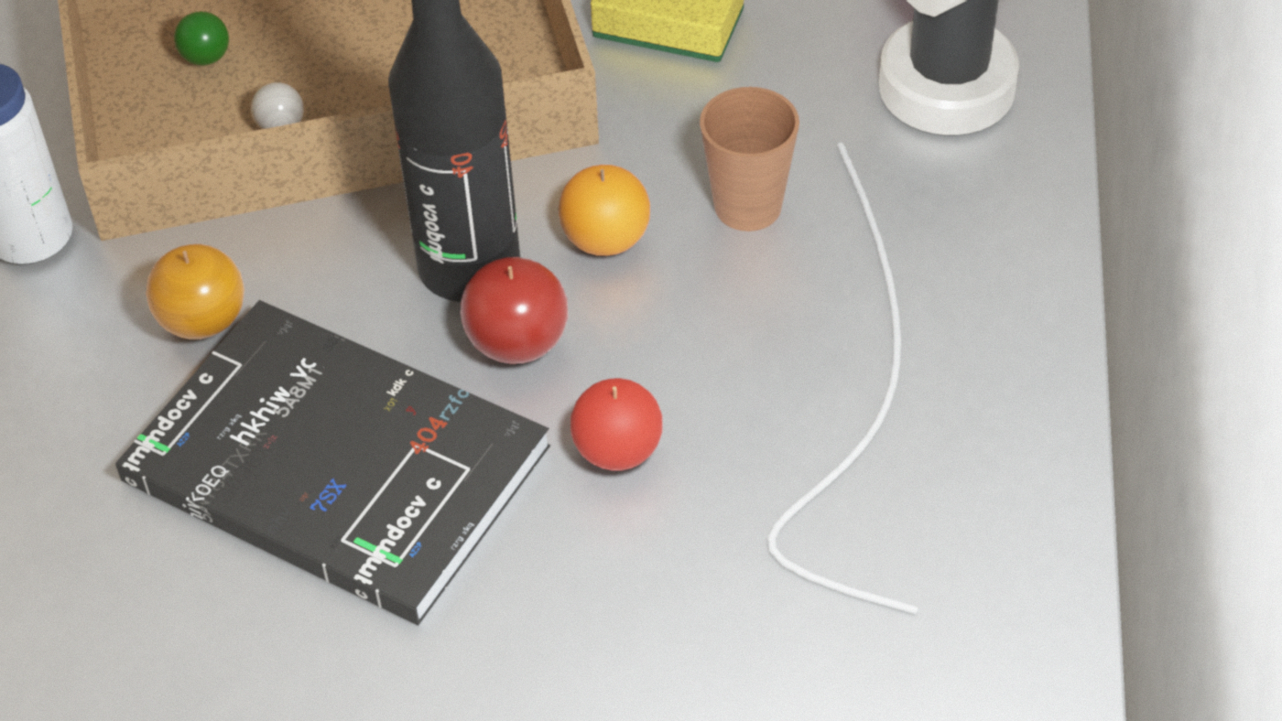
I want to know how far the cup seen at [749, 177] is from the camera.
Roughly 1.57 m.
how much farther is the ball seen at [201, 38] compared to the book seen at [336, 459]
The ball seen at [201, 38] is farther by 0.24 m.
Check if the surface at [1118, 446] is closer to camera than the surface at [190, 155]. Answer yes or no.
no
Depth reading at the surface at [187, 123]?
Roughly 1.71 m from the viewpoint.
